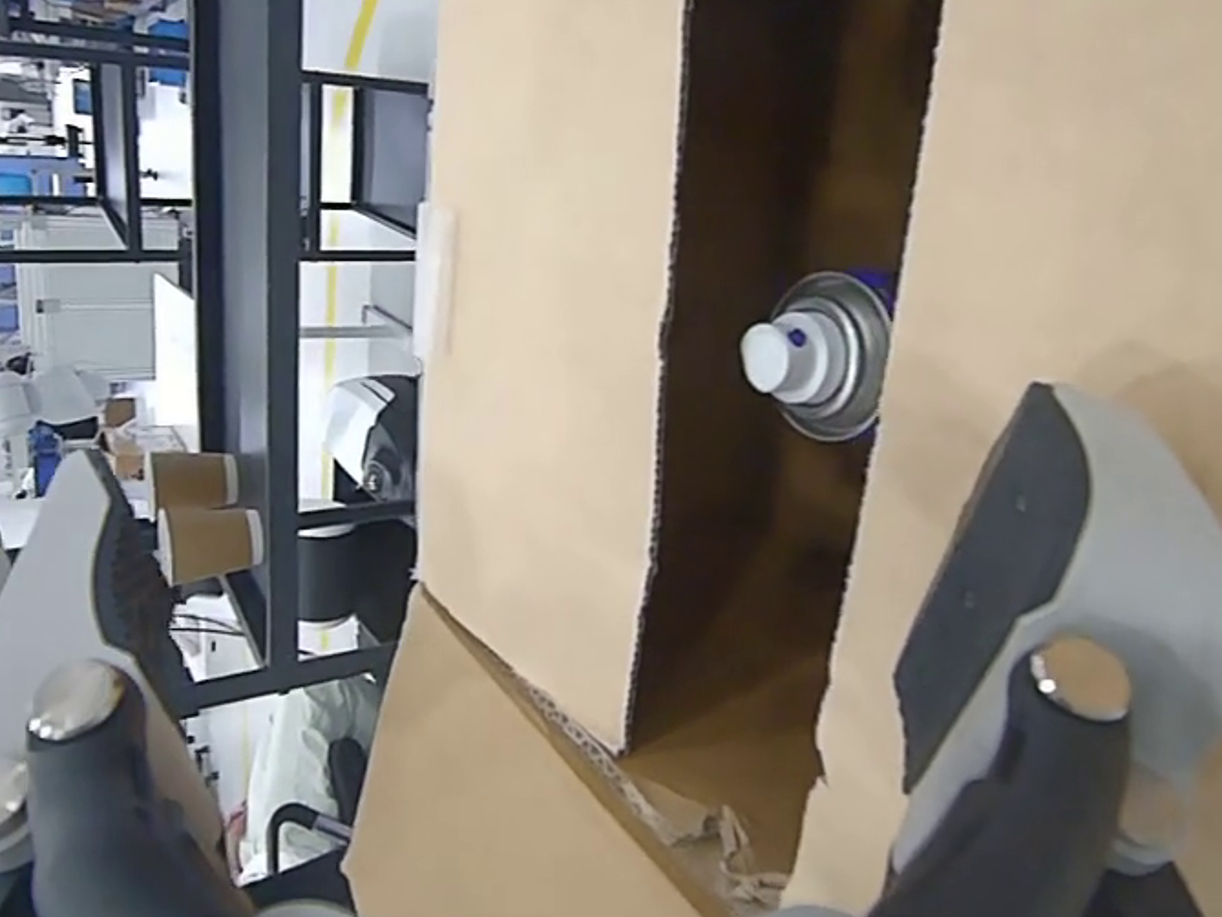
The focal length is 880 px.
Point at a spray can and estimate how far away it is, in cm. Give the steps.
Position in the image: (815, 355)
Edge pixels: (807, 436), (820, 272)
Span in pixels = sqrt((820 - 807)^2 + (436 - 272)^2) = 165 px
Real span ≈ 4.0 cm
Distance = focal length * real span / span in pixels = 880 * 4.0 / 165 = 21.3 cm
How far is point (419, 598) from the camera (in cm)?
31.2
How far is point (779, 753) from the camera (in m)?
0.23
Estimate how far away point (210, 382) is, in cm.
93.2
